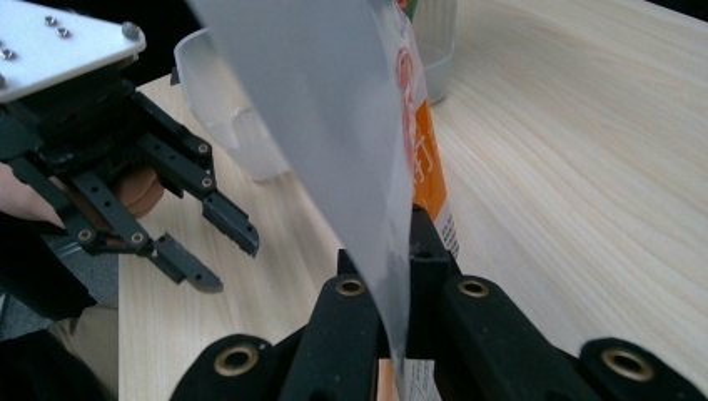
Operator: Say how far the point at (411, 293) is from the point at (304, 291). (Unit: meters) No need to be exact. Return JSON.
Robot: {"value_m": 0.20}
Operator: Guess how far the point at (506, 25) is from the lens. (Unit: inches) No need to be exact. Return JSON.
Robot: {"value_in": 17}
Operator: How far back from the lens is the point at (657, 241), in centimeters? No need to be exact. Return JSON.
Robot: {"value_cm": 24}
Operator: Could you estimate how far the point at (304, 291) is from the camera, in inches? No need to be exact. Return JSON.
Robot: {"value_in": 10}
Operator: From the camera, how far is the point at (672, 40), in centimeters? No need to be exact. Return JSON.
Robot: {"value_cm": 36}
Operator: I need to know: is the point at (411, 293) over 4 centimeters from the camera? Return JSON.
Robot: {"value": true}
